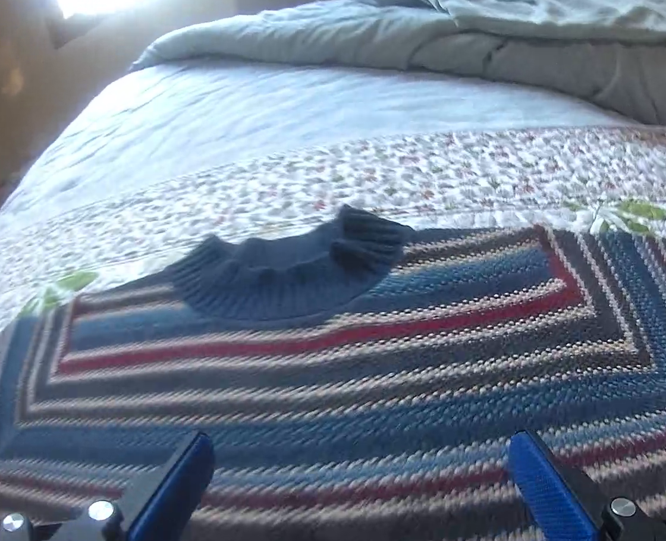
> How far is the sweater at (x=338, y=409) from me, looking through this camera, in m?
0.183 metres or so.
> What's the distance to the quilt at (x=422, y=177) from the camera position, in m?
Approximately 0.351 metres.
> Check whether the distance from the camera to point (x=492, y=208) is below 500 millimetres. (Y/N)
Y.
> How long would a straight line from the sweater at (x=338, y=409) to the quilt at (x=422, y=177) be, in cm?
Estimated: 25.3 centimetres.
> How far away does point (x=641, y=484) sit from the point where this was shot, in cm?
That's 11.3 centimetres.
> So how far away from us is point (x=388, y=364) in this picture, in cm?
The depth is 19.8 centimetres.
